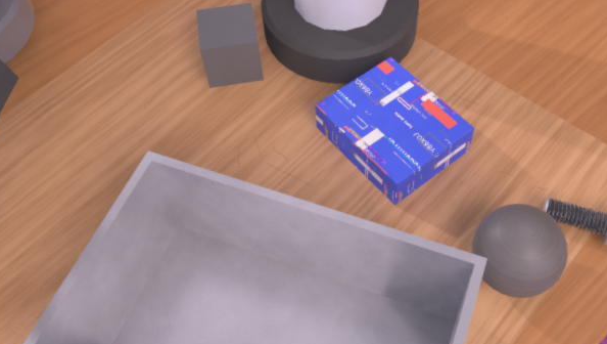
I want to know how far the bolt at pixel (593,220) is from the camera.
The depth of the bolt at pixel (593,220) is 43.4 centimeters.

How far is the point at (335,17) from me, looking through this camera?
The distance from the camera to the point at (335,17) is 50.6 centimeters.

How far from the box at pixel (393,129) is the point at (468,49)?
The vector from the point at (468,49) to the box at pixel (393,129) has a length of 12.5 centimeters.

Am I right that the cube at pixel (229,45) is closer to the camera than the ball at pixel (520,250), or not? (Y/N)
N

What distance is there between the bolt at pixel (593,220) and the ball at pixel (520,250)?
The 3D distance between the bolt at pixel (593,220) and the ball at pixel (520,250) comes to 7.9 centimeters.

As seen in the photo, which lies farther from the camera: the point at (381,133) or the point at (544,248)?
Comparing how far the point at (381,133) and the point at (544,248) are from the camera, the farther is the point at (381,133).

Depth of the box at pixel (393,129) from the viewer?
From the lens, the box at pixel (393,129) is about 47.0 centimeters away.

